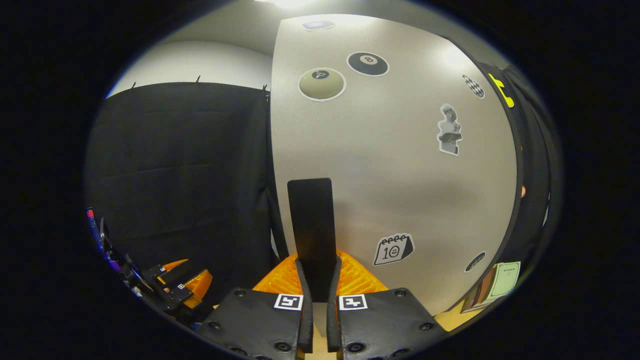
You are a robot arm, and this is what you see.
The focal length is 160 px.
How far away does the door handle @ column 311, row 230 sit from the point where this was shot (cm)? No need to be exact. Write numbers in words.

eleven centimetres

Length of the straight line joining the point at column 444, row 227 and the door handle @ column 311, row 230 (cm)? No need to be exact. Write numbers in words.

fourteen centimetres

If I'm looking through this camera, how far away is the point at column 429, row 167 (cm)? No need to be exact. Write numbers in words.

twelve centimetres

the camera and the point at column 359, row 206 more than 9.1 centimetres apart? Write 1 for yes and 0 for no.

1

